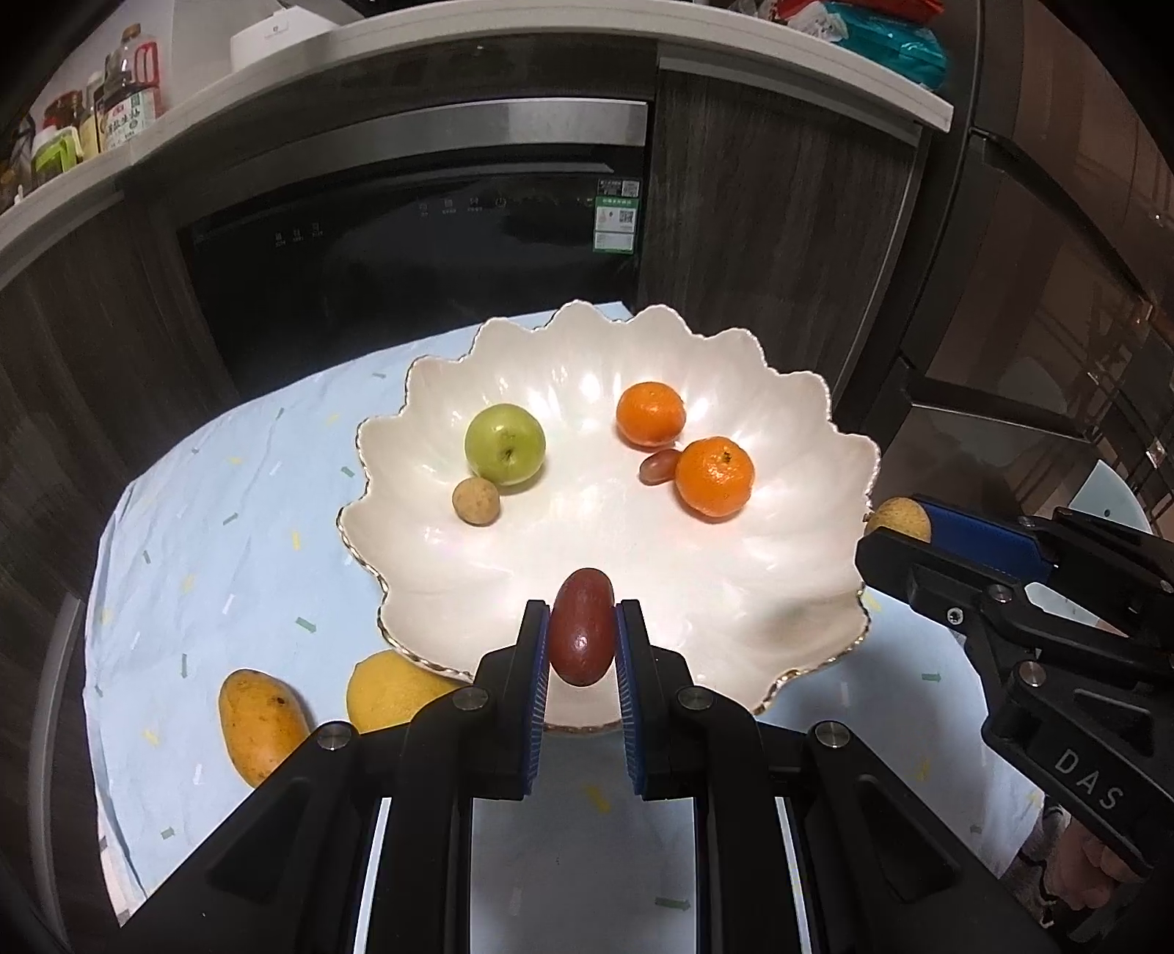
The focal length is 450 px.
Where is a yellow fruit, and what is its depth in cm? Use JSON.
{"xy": [388, 690], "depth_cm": 15.4}
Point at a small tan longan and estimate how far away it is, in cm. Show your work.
Pixel: (478, 501)
Edges: (476, 476), (476, 526)
Apparent size = 526 − 476 = 50 px
Physical size ≈ 2.8 cm
Distance = focal length × physical size / apparent size = 450 × 2.8 / 50 = 25.2 cm
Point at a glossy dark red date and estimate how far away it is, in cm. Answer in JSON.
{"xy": [582, 635], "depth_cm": 10.8}
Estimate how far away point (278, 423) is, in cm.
31.8
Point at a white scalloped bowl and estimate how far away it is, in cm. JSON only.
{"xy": [777, 587], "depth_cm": 22.4}
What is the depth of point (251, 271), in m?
0.398
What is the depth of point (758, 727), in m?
0.068
